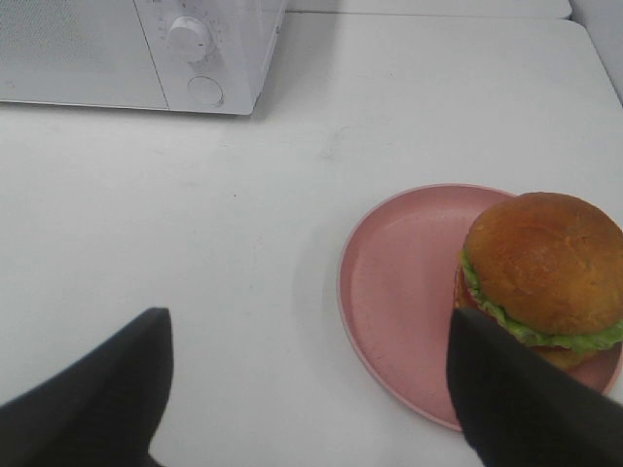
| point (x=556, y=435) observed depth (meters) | 0.077 |
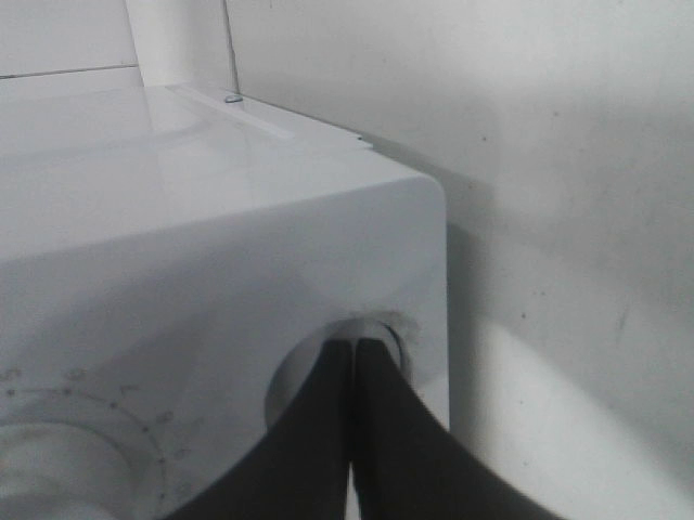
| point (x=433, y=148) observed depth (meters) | 0.150 |
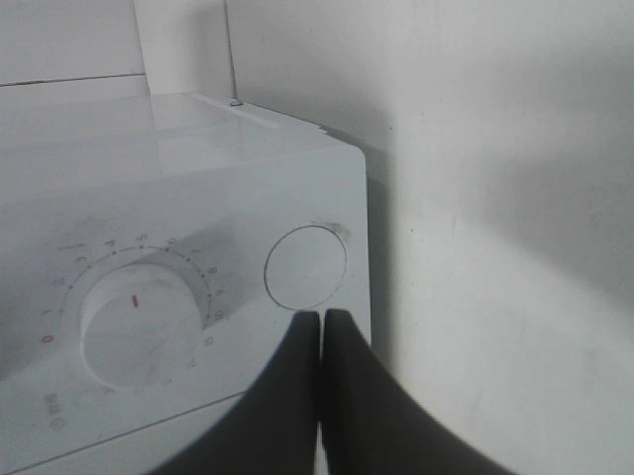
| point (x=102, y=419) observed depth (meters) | 0.180 |
